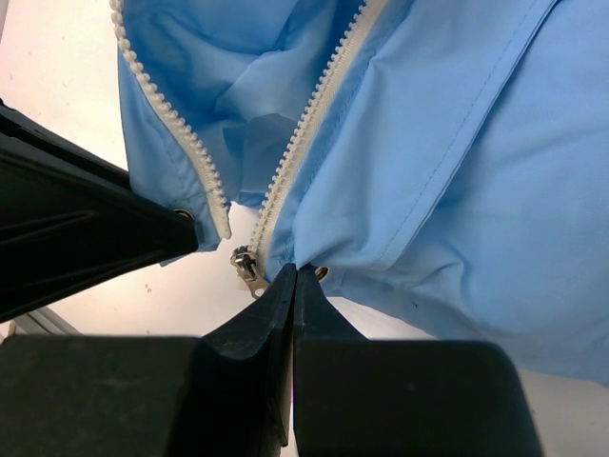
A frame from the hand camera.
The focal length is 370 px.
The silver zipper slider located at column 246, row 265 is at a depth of 15.6 cm.
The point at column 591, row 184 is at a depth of 15.4 cm.
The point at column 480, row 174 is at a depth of 17.4 cm.
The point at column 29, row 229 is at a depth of 12.3 cm.
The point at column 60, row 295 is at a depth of 12.9 cm.
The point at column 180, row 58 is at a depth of 13.5 cm.
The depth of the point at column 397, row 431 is 2.9 cm.
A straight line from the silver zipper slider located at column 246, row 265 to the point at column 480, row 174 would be 11.4 cm long.
